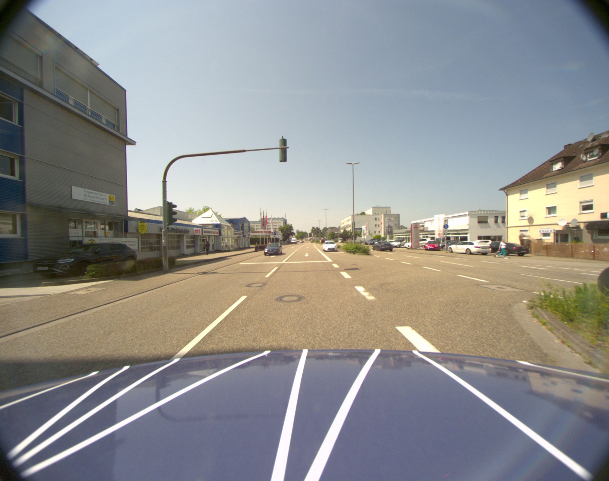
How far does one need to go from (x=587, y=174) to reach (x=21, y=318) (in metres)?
42.1

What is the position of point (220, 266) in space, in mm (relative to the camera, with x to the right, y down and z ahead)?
(-5626, 1585, 14070)

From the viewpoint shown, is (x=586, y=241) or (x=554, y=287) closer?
(x=554, y=287)

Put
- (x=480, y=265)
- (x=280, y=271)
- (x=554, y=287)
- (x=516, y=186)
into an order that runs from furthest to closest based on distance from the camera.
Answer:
(x=516, y=186) → (x=480, y=265) → (x=280, y=271) → (x=554, y=287)

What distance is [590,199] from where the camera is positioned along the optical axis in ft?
75.1

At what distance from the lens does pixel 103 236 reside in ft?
52.0

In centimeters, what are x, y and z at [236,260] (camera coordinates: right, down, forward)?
(-582, 149, 1806)

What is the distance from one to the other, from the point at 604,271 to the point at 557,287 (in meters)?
9.62

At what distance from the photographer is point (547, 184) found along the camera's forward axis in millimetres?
27034

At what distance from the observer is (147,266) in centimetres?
1031

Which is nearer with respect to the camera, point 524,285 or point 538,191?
point 524,285

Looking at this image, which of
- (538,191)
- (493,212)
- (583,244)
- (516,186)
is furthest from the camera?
(493,212)

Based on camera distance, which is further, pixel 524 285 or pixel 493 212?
pixel 493 212

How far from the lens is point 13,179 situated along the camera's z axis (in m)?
11.0

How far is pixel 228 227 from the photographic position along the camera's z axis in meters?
38.9

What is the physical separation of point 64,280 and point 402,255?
24313 millimetres

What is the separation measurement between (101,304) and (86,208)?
1292cm

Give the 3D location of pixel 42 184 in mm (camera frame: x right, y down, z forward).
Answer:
(-14649, -3227, 11898)

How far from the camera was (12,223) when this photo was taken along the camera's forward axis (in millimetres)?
11097

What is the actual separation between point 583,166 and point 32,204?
46.9 metres

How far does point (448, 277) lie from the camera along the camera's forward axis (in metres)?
9.29

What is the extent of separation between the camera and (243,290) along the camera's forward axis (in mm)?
7479

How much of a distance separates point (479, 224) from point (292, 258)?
40.1m
